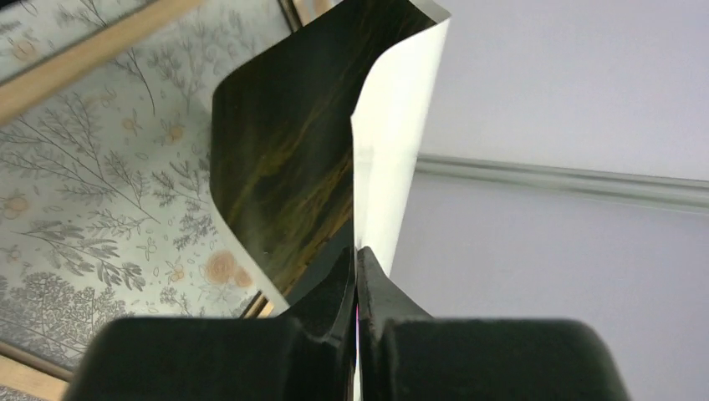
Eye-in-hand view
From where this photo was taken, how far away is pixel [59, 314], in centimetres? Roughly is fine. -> ~29 cm.
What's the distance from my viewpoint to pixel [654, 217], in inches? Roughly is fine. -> ~18 in.
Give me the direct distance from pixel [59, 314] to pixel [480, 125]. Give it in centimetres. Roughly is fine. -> ~54 cm.
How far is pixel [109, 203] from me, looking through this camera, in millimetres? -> ~304 mm.
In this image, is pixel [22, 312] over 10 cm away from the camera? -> Yes.
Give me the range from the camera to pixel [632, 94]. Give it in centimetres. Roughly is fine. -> ~41 cm.
